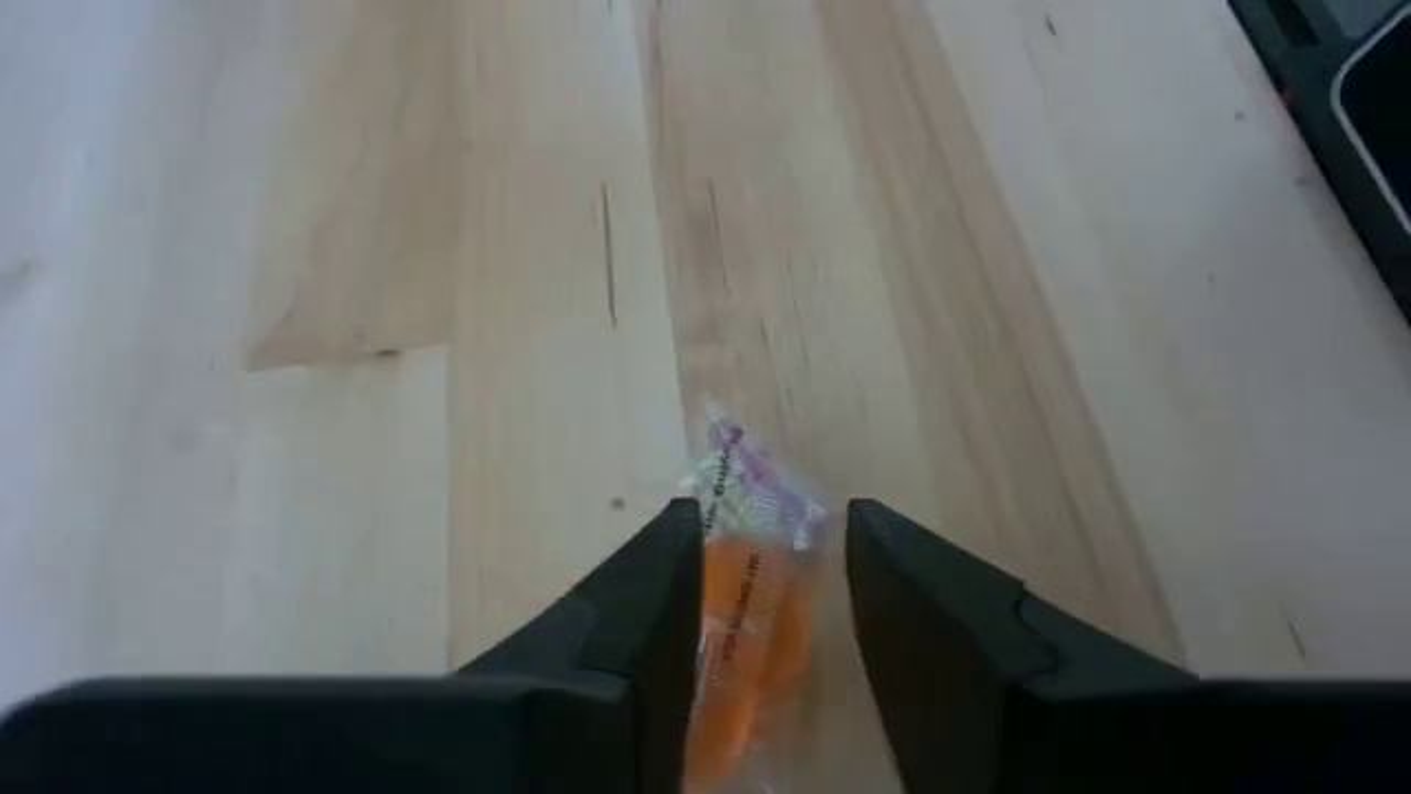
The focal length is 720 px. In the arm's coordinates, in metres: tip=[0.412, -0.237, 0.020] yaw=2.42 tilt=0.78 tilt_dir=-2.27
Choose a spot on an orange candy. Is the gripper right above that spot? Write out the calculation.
Orange candy: pixel (746, 618)
Where the gripper would land: (772, 549)
Gap right in the image ~ -0.005 m
Gap up in the image ~ -0.011 m
Image right, in the arm's axes = (cos(yaw), sin(yaw)) = (cos(2.42), sin(2.42)) = (-0.751, 0.661)
Image up, in the arm's axes = (-sin(yaw), cos(yaw)) = (-0.661, -0.751)
Move = gap right * image right + gap up * image up = -0.005 * (-0.751, 0.661) + (-0.011) * (-0.661, -0.751) = (0.011, 0.005) m
New position = tip + move = (0.412, -0.237) + (0.011, 0.005) = (0.423, -0.232) m
Length of the move = sqrt(0.011**2 + 0.005**2) = 0.012 m
Lined up (within 0.02 m)? 0.012 < 0.02, so yes
